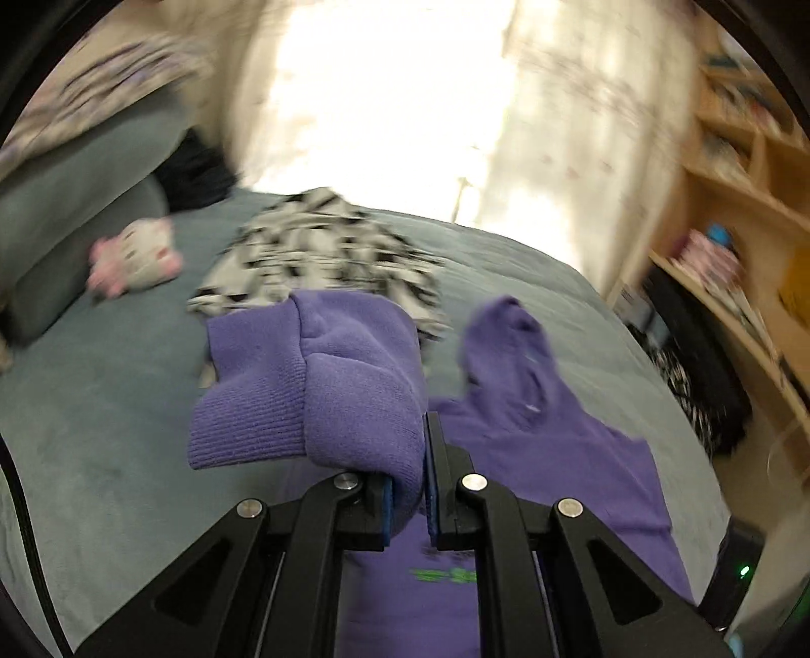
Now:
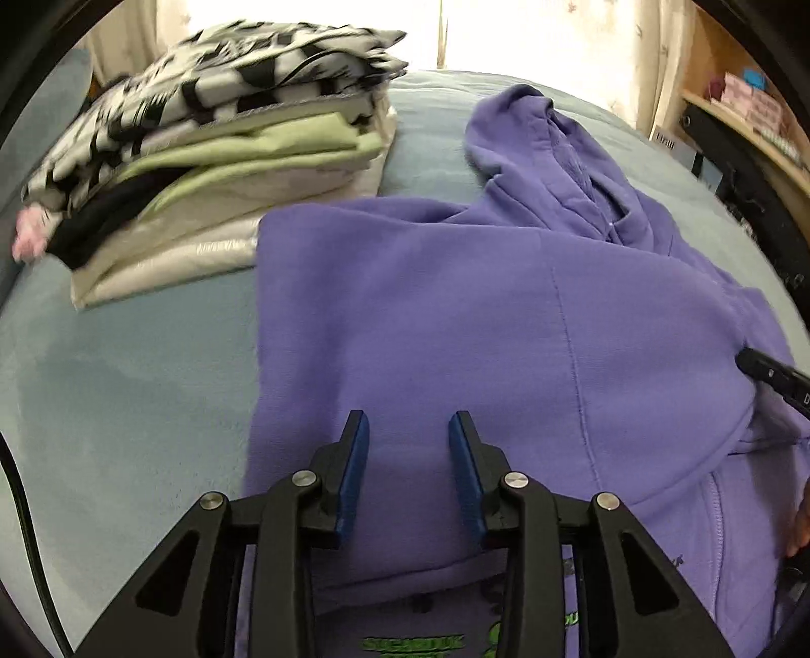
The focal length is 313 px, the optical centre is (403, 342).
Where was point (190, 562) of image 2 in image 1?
on the gripper
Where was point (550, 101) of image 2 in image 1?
[523, 312]
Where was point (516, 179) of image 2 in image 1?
[484, 388]
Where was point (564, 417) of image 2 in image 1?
hidden
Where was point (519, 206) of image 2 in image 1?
[481, 404]
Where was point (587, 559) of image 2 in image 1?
on the gripper
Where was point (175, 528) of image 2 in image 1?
on the gripper
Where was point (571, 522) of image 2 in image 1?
on the gripper
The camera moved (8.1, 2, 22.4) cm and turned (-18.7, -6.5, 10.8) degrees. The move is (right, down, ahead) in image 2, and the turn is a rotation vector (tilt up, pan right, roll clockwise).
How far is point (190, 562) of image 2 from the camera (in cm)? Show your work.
Same point in image 1: it moves with the camera, so can't triangulate
Depth by eye ~ 4.8 cm
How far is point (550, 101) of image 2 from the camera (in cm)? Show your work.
Same point in image 1: (523, 312)
Lens distortion: too large to triangulate
Depth by eye ~ 27.5 cm
